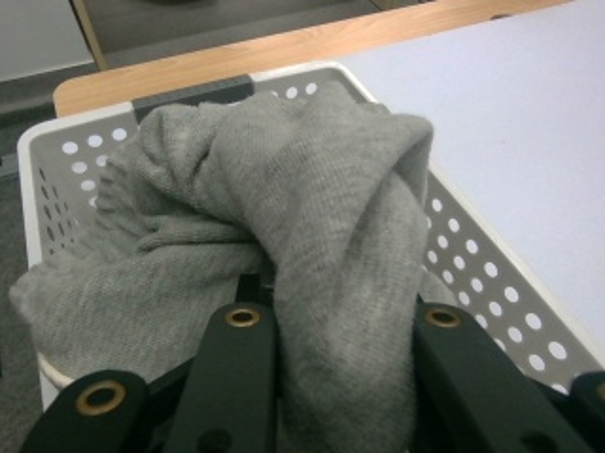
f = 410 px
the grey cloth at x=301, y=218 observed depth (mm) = 78
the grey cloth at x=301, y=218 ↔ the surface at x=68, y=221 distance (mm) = 217
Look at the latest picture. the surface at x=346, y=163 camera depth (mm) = 81
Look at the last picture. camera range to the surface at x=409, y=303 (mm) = 78
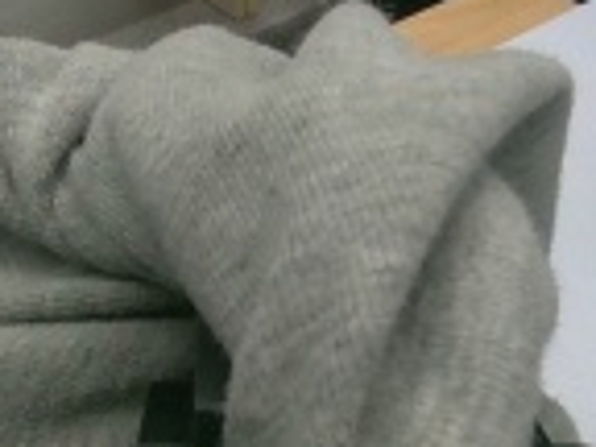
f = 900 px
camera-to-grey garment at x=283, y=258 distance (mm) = 78
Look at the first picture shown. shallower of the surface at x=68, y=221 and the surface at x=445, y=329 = surface at x=445, y=329
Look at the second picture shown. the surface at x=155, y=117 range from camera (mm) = 97
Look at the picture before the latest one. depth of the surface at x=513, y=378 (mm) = 62
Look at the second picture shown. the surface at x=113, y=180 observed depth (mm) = 102
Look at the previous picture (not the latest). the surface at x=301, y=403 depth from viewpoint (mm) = 74
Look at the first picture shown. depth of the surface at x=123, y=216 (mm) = 145
